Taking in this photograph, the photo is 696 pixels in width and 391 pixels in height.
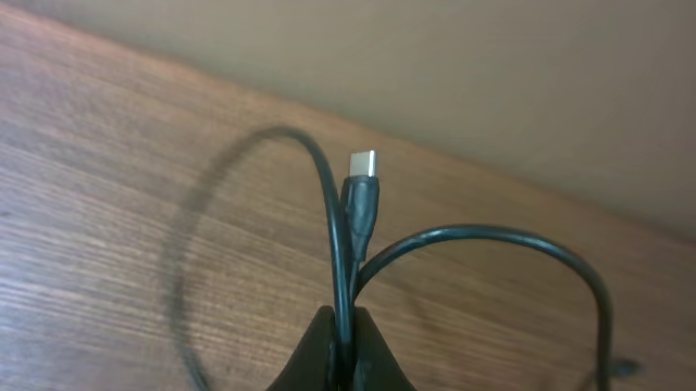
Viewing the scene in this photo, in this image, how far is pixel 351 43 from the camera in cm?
23.7

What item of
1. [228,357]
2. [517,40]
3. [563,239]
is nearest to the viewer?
[228,357]

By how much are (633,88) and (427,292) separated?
0.651 ft

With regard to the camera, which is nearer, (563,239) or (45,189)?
(45,189)

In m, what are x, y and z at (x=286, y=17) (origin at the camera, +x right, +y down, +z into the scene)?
(-0.038, -0.115, 0.228)

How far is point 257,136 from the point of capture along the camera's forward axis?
9.28 inches

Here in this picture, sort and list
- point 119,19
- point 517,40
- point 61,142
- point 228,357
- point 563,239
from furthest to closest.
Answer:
point 563,239, point 119,19, point 517,40, point 61,142, point 228,357

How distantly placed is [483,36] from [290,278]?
189mm

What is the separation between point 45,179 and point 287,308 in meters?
0.139

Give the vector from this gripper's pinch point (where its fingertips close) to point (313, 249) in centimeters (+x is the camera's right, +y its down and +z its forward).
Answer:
(-1.8, -0.3, 11.1)

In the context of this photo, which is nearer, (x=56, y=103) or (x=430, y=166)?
(x=56, y=103)

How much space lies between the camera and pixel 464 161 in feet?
0.961

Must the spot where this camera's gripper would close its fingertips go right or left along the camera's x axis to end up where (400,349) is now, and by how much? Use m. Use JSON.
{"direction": "right", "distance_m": 0.031}

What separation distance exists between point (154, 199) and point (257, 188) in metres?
0.056

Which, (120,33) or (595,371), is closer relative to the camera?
(595,371)

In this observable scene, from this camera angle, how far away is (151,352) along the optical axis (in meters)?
0.153

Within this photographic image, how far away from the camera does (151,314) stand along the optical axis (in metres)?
0.161

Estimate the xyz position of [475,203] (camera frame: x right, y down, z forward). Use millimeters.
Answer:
(100, 7, 270)

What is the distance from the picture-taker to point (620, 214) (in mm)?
329

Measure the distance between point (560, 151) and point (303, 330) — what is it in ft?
0.825

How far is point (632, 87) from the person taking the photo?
23.7cm

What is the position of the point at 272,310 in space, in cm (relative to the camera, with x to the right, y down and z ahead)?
(-3.7, 5.9, 18.0)

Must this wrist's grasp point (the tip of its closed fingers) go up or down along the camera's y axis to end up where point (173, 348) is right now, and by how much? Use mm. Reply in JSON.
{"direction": "down", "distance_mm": 34}

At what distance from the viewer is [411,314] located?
0.203m

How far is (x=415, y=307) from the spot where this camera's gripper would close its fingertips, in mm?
123

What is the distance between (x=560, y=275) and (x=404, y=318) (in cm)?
14.0

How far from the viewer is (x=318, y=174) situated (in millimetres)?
235
